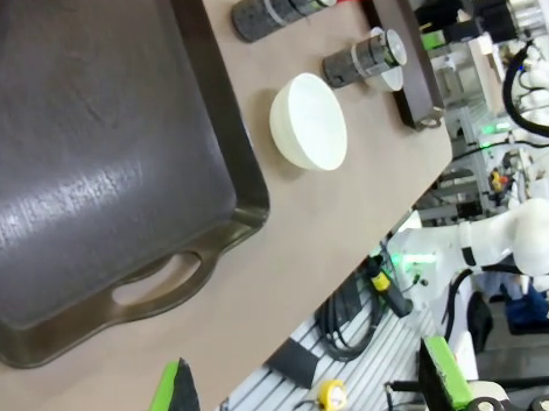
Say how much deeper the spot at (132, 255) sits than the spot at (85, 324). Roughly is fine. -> 2 inches
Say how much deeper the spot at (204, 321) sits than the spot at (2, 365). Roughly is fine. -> 5 inches
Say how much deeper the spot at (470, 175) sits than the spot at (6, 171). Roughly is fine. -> 83 inches
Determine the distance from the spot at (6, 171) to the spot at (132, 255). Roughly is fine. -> 5 inches
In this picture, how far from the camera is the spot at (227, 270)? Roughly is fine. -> 15 inches
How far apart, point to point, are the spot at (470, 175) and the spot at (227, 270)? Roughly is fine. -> 91 inches
